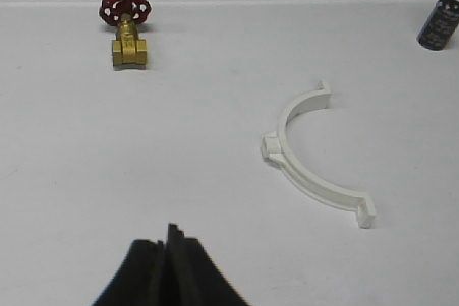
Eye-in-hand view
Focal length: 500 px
Operator: Would you mind estimating how wide the small black cylinder at x=449, y=11 is in centimeters? No need to be exact. Leave out the unit.
Robot: 3
Operator: Judging by the image, how wide do you think the brass fitting at x=129, y=50 is in centimeters? No need to be exact. Leave out the unit.
Robot: 3
Operator: I want to know how far the small black cylinder at x=449, y=11 is from the brass fitting at x=129, y=50. (in centimeters) No need to be exact. Leave out the unit.
Robot: 32
Operator: Quick one: depth of the small black cylinder at x=449, y=11 in centimeters? No need to be exact. Leave out the unit.
Robot: 51
